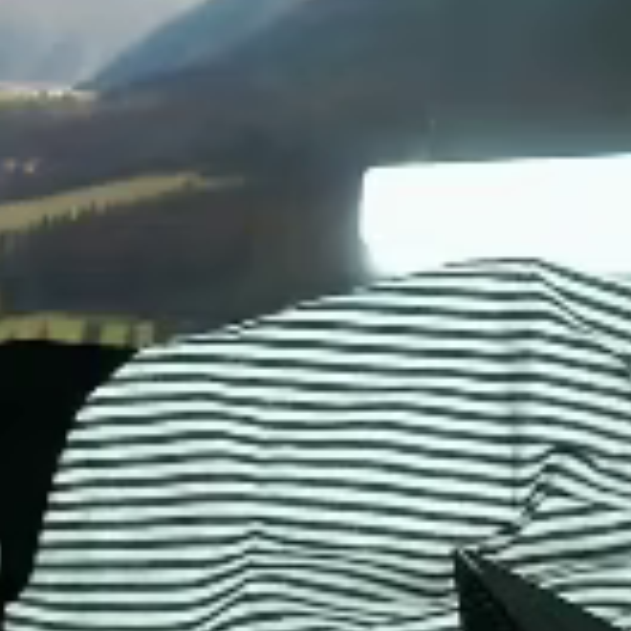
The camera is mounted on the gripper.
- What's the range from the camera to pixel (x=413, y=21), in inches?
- It's 21.6in away.
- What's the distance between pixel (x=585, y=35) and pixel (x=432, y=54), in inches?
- Around 2.7in, point to point.
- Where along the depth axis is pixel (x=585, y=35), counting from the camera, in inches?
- Its depth is about 20.9in.
